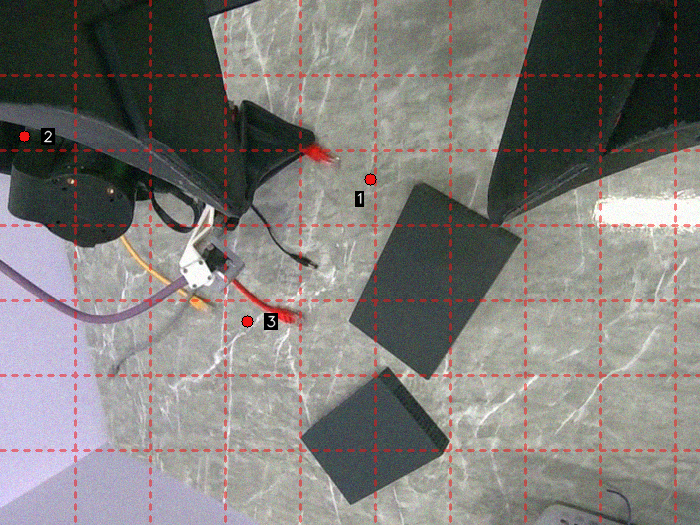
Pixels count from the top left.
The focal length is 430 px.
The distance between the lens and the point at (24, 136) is 278 mm.
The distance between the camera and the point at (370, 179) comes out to 420 mm.
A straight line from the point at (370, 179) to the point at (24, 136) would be 273 mm long.
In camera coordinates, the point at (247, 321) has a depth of 559 mm.
